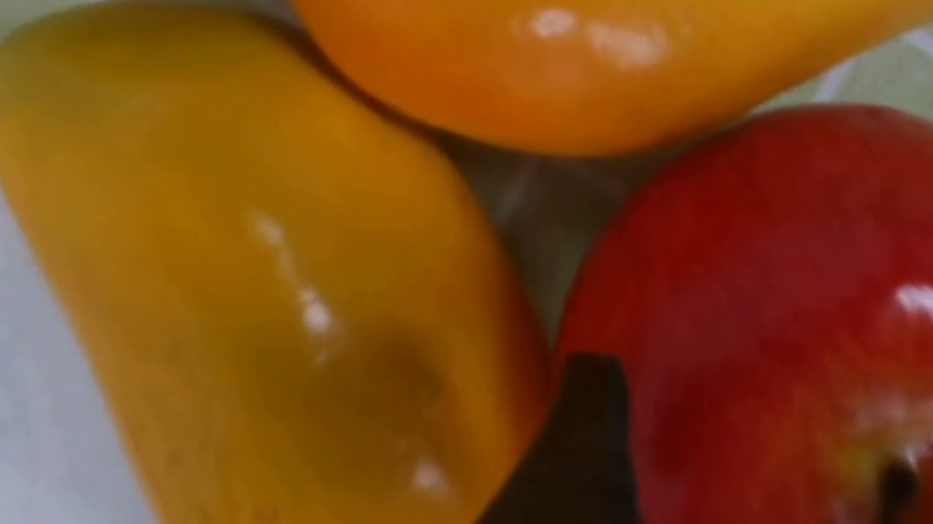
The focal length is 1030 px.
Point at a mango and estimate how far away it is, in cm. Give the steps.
Location: (260, 303)
Edge pixels: (95, 371), (469, 194)
Apparent size = √((469 - 95)² + (371 - 194)²) = 414 px
Physical size ≈ 6.2 cm
Depth = focal length × physical size / apparent size = 1030 × 6.2 / 414 = 15.4 cm
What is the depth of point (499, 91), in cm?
14.0
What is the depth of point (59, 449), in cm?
21.9
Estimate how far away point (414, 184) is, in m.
0.160
